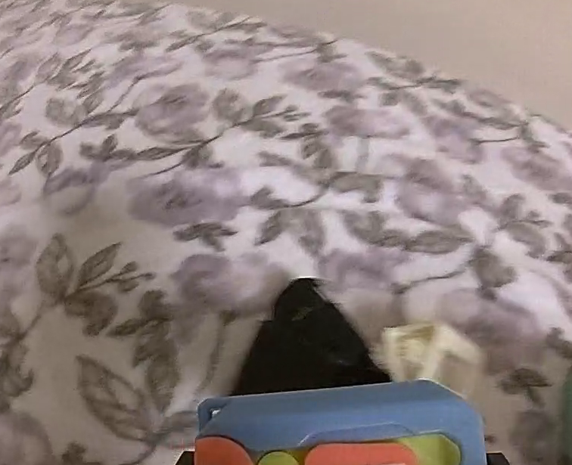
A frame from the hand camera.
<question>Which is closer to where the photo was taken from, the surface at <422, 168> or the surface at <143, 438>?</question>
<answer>The surface at <143, 438></answer>
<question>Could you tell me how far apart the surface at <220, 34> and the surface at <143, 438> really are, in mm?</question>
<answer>398 mm</answer>
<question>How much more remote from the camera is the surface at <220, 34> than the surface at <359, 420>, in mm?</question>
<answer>361 mm</answer>
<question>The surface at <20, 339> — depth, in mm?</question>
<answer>226 mm</answer>
